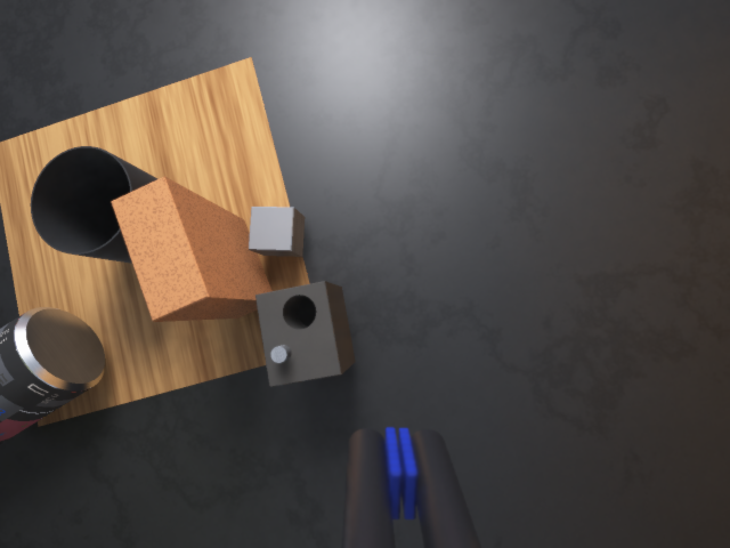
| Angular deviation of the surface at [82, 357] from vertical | 0 degrees |
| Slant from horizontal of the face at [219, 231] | 90 degrees |
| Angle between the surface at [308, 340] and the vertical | 90 degrees |
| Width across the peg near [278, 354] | 0.4 in |
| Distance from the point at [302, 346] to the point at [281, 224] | 3.9 in |
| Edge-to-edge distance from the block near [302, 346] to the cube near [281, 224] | 1.2 in |
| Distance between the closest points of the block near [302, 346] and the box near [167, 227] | 0.3 in |
